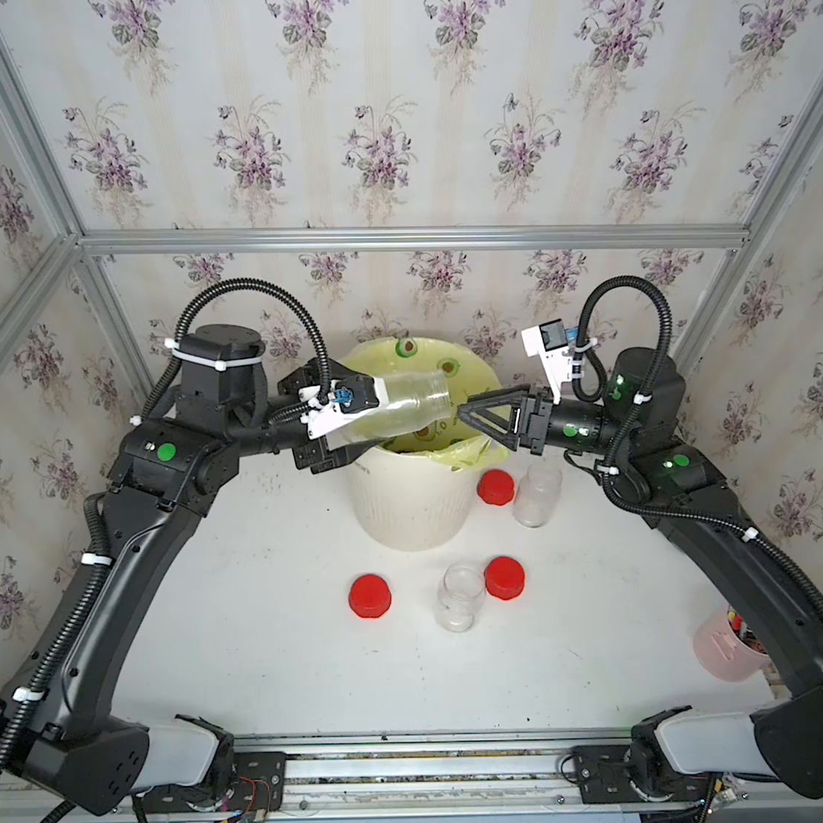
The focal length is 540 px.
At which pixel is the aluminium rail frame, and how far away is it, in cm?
(455, 790), 74.1 cm
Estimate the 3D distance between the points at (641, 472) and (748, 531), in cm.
10.6
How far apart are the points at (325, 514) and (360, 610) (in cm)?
21.1
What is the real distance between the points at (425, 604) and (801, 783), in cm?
54.8
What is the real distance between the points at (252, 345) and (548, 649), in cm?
67.7
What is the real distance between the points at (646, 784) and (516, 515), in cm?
46.4
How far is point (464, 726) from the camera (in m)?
0.793
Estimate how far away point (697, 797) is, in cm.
73.2
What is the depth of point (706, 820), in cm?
70.6
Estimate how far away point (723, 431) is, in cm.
109.6
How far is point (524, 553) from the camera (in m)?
0.983
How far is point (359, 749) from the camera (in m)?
0.776
